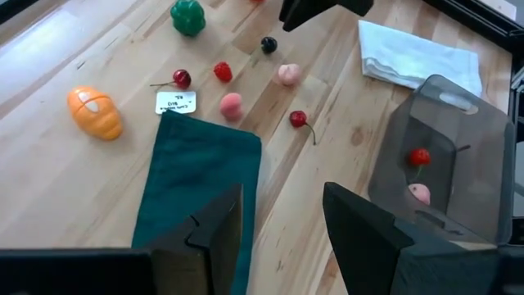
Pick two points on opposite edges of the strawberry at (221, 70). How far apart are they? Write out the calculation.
Real span ≈ 2.8 cm
Endpoints: (216, 65), (231, 80)
Apparent span = sqrt((231 - 216)^2 + (80 - 65)^2) = 21 px
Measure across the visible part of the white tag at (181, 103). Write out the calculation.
Real span ≈ 4.9 cm
Endpoints: (156, 103), (196, 103)
Apparent span = 196 - 156 = 40 px
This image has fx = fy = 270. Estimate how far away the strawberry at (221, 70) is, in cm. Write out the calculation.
Distance from the camera = focal length * real span / apparent span = 270 * 2.8 / 21 = 36.0 cm
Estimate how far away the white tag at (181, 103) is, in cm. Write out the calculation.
Distance from the camera = focal length * real span / apparent span = 270 * 4.9 / 40 = 33.1 cm
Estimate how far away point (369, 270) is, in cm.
7.0
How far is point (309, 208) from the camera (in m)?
0.335
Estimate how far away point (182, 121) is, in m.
0.319
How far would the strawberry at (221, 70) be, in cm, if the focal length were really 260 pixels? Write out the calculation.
Distance from the camera = focal length * real span / apparent span = 260 * 2.8 / 21 = 34.7 cm
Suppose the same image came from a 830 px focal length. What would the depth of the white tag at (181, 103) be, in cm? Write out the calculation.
Distance from the camera = focal length * real span / apparent span = 830 * 4.9 / 40 = 101.7 cm
